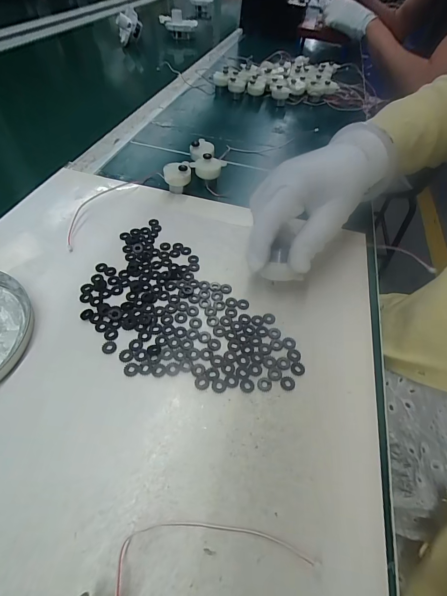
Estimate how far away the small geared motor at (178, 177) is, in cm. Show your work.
Opposite edges: (177, 162), (177, 194)
True size ≈ 3.8 cm
Size in the image = 194 - 162 = 32 px
Focal length ≈ 290 px
Distance = focal length × true size / size in the image = 290 × 3.8 / 32 = 34.4 cm
